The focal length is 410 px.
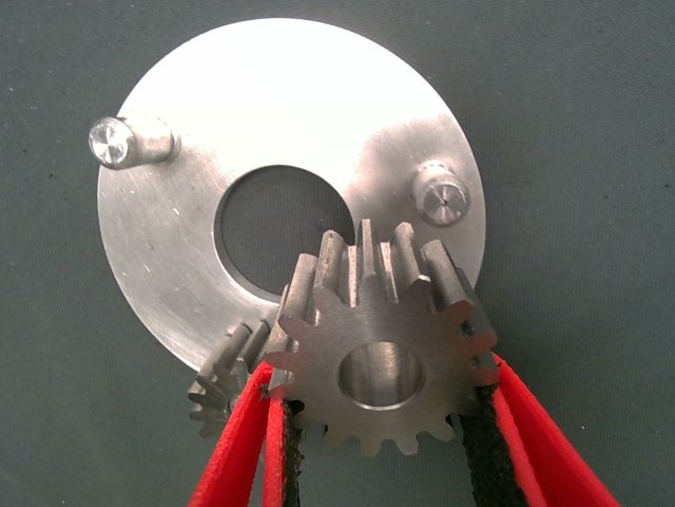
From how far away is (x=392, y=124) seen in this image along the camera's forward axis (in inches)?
4.97

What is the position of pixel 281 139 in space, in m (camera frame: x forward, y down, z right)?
(0.131, -0.039, -0.019)

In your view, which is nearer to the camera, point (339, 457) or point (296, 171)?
point (296, 171)

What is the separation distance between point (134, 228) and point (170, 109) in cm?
4.4

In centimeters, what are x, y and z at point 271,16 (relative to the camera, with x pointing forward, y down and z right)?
(12.5, -7.6, -2.1)

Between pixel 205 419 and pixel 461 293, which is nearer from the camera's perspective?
pixel 461 293

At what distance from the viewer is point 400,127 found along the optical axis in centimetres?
12.6

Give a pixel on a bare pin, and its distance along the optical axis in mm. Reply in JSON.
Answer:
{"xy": [440, 196], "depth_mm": 106}

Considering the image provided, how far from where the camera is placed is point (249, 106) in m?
0.128

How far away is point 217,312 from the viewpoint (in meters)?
0.153

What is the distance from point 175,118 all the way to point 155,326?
0.078 metres

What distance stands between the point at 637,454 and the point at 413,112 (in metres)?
0.163

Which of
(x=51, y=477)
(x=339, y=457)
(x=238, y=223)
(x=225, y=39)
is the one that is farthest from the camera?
(x=51, y=477)

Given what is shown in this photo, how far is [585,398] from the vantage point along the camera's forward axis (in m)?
0.157

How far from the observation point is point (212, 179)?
5.39 inches

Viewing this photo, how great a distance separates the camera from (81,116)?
0.141 meters

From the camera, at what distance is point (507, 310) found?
14.9 centimetres

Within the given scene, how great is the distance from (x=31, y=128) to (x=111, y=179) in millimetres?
37
